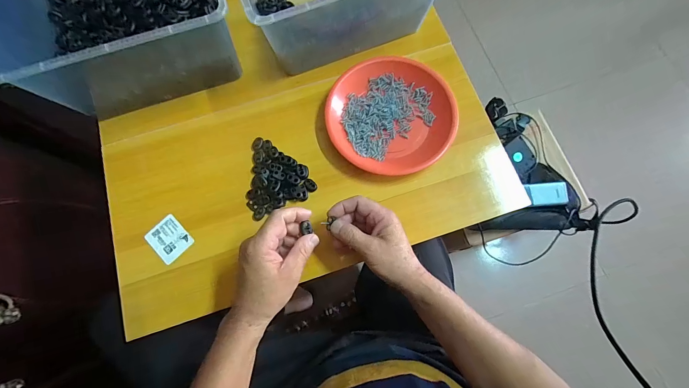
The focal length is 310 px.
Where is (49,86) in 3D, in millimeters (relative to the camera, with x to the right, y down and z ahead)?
(-403, -147, 418)

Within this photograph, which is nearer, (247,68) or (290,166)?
(290,166)

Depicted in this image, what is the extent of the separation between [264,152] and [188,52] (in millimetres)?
180

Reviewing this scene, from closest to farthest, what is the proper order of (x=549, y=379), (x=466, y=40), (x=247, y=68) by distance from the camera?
(x=549, y=379), (x=247, y=68), (x=466, y=40)

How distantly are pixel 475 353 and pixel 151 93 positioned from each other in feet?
1.891

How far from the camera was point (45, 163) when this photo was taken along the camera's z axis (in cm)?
62.1

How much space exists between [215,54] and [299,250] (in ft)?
1.087

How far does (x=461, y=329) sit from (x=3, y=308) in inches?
23.82

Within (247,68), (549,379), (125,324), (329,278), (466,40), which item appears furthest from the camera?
(466,40)

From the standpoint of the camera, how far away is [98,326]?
0.457 m

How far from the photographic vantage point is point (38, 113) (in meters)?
0.514

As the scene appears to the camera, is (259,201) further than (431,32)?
No

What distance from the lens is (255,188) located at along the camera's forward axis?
0.455 meters

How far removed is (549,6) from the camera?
1.164m

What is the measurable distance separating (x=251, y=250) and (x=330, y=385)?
17.8 centimetres

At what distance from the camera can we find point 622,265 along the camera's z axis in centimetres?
96.4

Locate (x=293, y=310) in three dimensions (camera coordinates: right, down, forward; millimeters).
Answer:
(-127, 292, 766)

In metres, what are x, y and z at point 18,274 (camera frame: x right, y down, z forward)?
(-0.480, 0.118, 0.450)

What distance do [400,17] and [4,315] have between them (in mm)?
714

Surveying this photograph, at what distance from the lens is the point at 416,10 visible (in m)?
0.489

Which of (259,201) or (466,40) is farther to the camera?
(466,40)

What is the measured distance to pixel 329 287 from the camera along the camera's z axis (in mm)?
960

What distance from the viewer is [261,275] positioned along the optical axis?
328 mm
